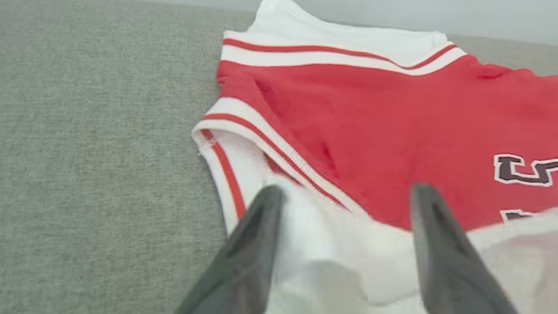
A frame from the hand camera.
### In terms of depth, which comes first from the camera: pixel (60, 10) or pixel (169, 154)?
Closer: pixel (169, 154)

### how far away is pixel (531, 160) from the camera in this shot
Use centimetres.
Roughly 23.9 cm from the viewpoint.

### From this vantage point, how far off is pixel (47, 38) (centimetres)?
I'd estimate 24.9 cm.

